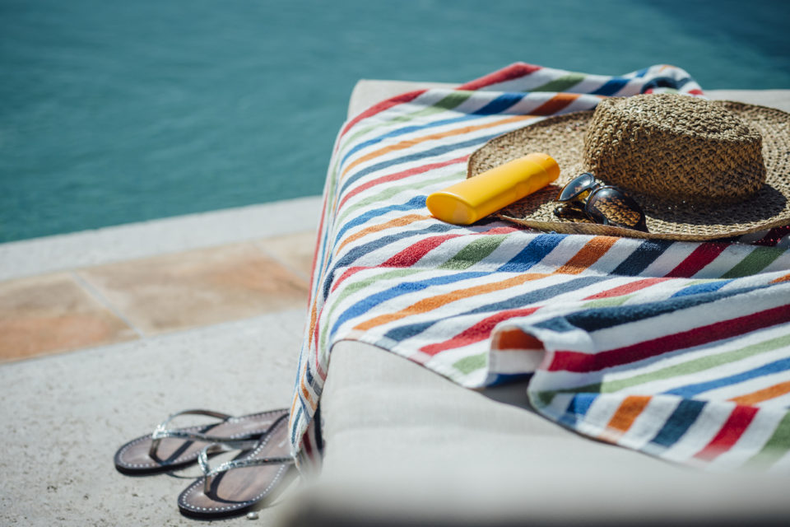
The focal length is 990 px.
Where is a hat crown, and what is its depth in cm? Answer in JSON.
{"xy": [675, 148], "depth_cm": 103.1}
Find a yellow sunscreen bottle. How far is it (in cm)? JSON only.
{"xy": [493, 188], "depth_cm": 102.7}
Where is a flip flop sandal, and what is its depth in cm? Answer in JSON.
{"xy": [191, 440], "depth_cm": 129.0}
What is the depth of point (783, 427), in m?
0.76
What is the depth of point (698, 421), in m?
0.77
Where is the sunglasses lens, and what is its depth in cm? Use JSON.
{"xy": [615, 209], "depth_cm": 99.5}
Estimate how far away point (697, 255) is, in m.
0.95
